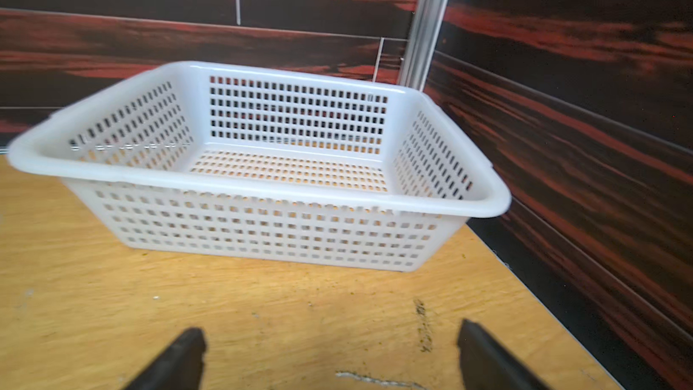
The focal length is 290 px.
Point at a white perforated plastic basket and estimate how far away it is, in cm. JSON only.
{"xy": [264, 234], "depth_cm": 23.0}
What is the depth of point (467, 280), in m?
0.277
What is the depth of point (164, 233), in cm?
23.6
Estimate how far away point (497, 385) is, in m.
0.074
